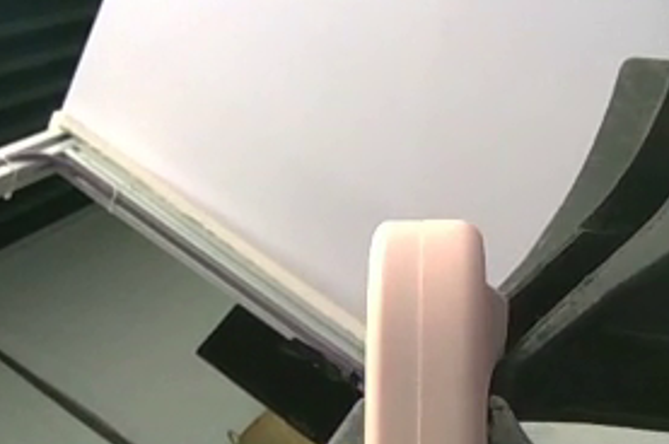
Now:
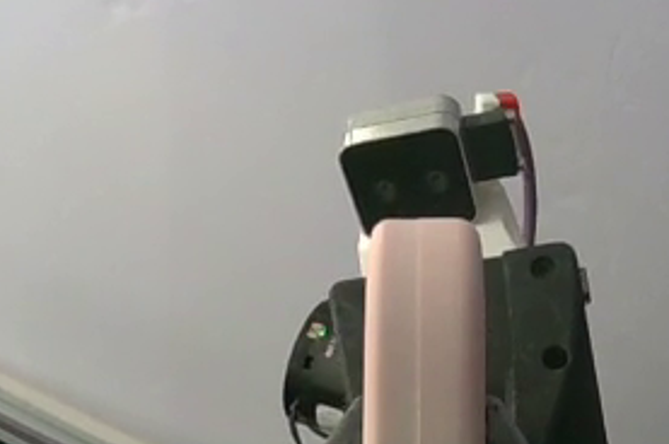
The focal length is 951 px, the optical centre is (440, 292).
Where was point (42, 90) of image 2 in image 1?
out of view
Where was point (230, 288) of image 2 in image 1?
[473, 197]
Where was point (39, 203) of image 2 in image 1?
[306, 96]
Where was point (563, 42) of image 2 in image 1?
out of view
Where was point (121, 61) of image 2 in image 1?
out of view
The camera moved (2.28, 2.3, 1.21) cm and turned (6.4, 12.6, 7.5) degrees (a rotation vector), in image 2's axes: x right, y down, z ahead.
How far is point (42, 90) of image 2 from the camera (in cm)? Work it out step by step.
In image 1: out of view, so can't triangulate
Estimated depth ≈ 80.9 cm
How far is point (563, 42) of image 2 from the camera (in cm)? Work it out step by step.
In image 1: out of view, so can't triangulate
Estimated depth ≈ 77.0 cm
